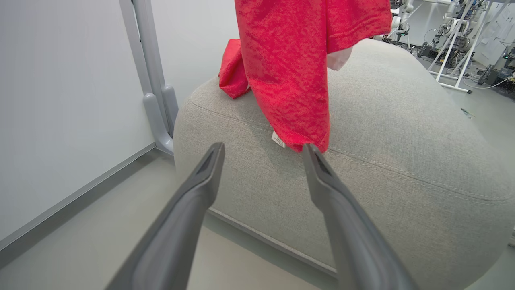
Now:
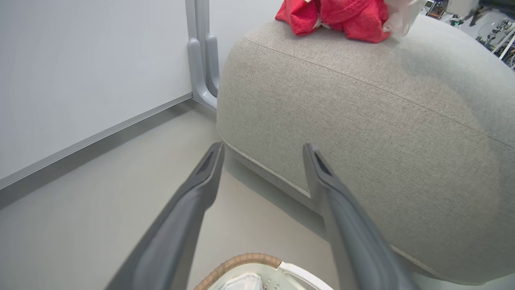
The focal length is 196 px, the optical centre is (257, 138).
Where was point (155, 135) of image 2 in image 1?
[119, 192]
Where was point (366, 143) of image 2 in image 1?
[306, 192]
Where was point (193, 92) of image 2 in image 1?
[156, 142]
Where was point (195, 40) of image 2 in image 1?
[151, 94]
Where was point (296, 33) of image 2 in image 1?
[232, 97]
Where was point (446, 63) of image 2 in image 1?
[368, 106]
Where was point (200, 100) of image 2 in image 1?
[164, 149]
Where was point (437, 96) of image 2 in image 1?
[359, 143]
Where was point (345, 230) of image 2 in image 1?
on the gripper
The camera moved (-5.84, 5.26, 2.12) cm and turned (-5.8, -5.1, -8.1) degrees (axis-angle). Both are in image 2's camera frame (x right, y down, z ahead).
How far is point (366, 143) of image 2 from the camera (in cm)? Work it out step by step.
Same point in image 1: (306, 192)
Lens distortion: small
With the camera's turn undone = (306, 192) rotated by (5.8, 5.1, 8.1) degrees = (317, 180)
Disparity in x = 317 - 366 = -49 px
Pixels from centre = 317 - 257 = 60 px
Depth = (focal length × move right - pixels from centre × move ahead) / disparity = (196 × (-5.84) - 60 × 2.12) / (-49) = (-1144.64 - 127.2) / (-49) = -1271.84 / (-49) = 26.0 cm
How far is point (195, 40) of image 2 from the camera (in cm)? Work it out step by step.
Same point in image 1: (151, 94)
Lens distortion: small
With the camera's turn undone = (151, 94) rotated by (5.8, 5.1, 8.1) degrees = (178, 62)
Disparity in y = 62 - 40 = 22 px
Pixels from centre = 62 - 138 = -76 px
Depth = (focal length × move down - pixels from centre × move ahead) / disparity = (196 × 5.26 - (-76) × 2.12) / 22 = (1030.96 - (-161.12)) / 22 = 1192.08 / 22 = 54.2 cm
